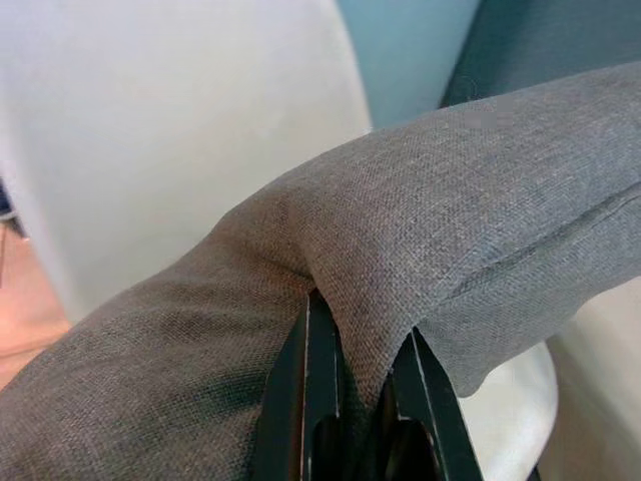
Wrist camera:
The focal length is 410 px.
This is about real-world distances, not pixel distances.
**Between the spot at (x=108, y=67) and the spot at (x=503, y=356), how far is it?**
That's roughly 30.7 centimetres.

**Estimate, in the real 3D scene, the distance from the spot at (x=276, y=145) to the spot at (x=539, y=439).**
approx 42.3 centimetres

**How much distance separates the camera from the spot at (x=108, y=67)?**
Maybe 28.8 centimetres.

